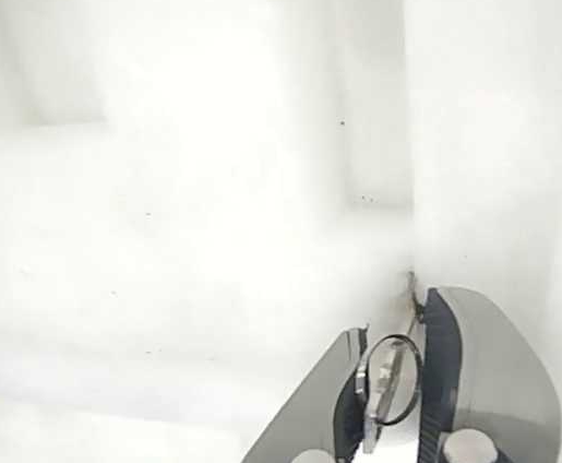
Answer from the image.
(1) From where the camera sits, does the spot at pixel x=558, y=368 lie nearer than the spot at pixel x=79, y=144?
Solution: Yes
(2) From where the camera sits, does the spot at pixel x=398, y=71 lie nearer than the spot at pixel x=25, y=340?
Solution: Yes
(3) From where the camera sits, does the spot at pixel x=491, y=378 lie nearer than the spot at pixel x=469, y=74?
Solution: Yes
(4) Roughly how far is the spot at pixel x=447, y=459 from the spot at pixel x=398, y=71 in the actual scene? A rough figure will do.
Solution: 10 centimetres
